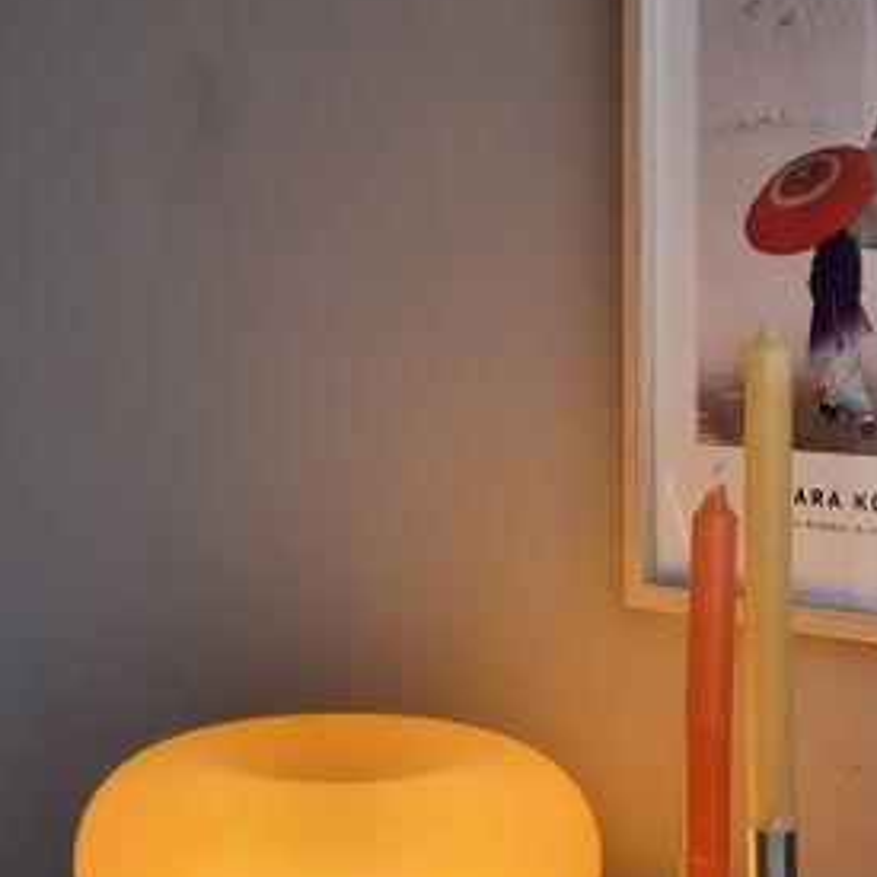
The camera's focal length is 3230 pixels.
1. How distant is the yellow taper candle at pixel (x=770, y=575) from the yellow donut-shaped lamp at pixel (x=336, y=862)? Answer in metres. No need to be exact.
0.28
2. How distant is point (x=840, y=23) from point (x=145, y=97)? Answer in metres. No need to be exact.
0.62
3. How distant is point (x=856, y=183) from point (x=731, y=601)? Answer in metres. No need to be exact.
0.27
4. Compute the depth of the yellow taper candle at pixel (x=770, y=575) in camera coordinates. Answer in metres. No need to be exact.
1.37
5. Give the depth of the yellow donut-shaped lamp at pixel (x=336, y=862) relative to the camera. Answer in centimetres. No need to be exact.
152
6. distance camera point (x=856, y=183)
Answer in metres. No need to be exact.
1.55
